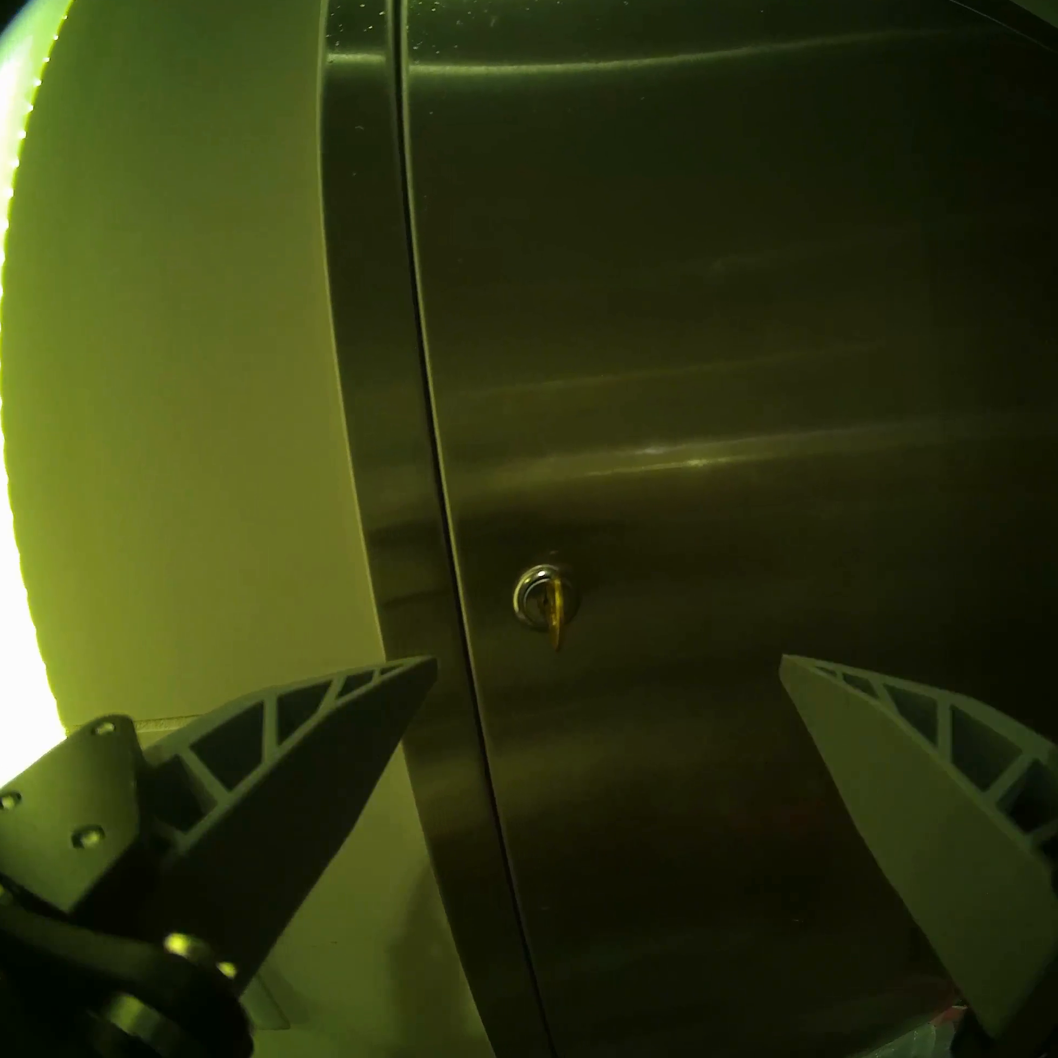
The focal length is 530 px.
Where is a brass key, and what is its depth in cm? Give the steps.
Position in the image: (554, 632)
Opposite edges: (520, 577), (570, 619)
Size in the image = sqrt((570 - 520)**2 + (619 - 577)**2) = 65 px
Physical size ~ 2.1 cm
Distance from the camera = focal length * physical size / size in the image = 530 * 2.1 / 65 = 17.1 cm
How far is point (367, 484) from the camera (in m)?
0.153
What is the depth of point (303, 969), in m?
0.169
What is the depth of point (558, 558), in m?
0.168
